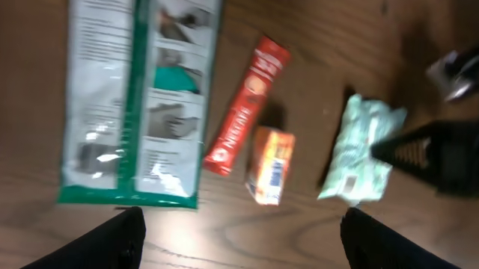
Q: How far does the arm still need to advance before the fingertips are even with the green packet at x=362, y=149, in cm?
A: 18.9
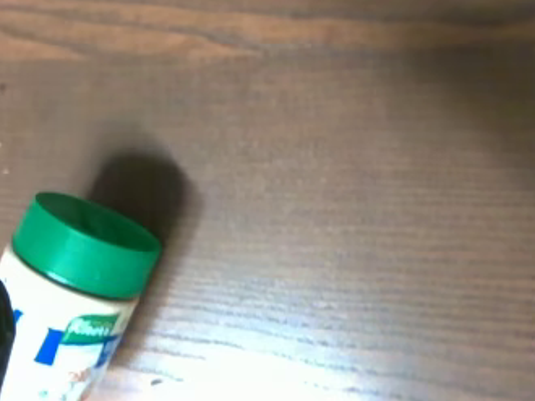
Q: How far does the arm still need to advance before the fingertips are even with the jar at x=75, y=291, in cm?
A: 10.4
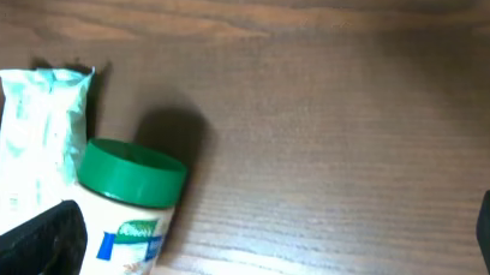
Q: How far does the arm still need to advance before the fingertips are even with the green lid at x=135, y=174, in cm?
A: 11.2
